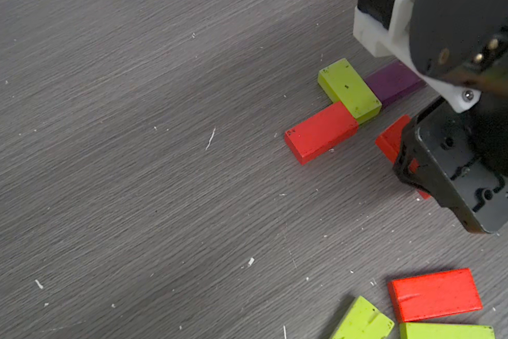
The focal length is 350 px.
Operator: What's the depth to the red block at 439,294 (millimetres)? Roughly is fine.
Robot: 251
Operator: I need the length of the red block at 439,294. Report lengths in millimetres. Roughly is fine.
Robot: 61
